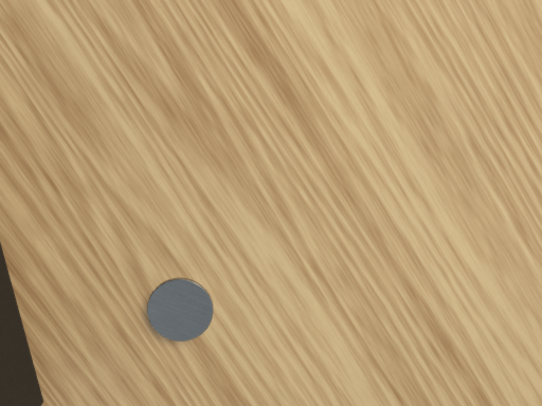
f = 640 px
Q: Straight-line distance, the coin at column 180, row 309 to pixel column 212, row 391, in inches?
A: 1.3
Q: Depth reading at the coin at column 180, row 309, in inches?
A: 8.8
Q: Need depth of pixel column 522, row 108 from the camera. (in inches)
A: 8.5
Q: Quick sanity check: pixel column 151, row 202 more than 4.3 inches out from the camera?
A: Yes
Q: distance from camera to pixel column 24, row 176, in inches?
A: 8.3
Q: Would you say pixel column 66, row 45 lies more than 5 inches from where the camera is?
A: Yes
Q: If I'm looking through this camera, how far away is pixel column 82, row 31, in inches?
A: 8.0
